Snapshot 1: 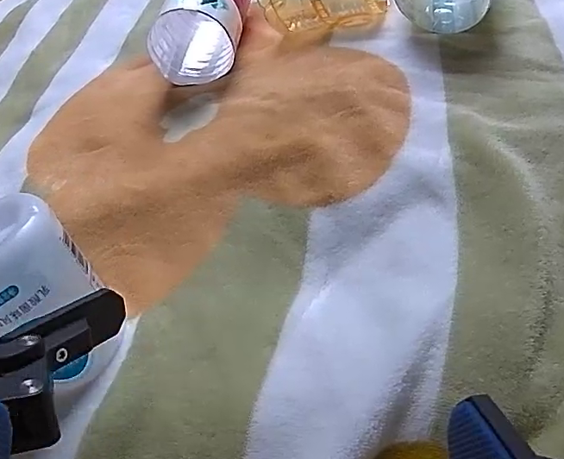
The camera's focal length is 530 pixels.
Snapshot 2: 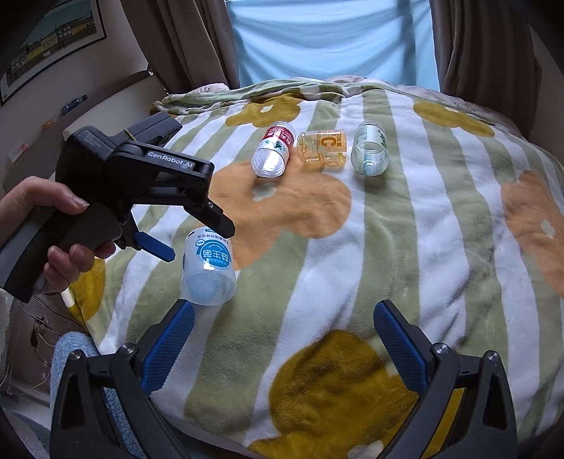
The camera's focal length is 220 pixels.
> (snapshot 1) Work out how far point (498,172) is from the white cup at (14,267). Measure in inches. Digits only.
8.0
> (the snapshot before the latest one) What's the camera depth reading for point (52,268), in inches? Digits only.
7.7
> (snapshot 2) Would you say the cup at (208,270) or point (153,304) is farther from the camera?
point (153,304)
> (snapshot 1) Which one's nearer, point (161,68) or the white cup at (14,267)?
white cup at (14,267)
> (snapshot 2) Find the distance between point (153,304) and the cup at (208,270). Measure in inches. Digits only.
5.0
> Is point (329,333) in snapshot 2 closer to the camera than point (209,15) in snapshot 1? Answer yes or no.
yes
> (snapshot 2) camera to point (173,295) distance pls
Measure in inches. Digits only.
9.8
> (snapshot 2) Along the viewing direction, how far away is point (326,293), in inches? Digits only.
8.3
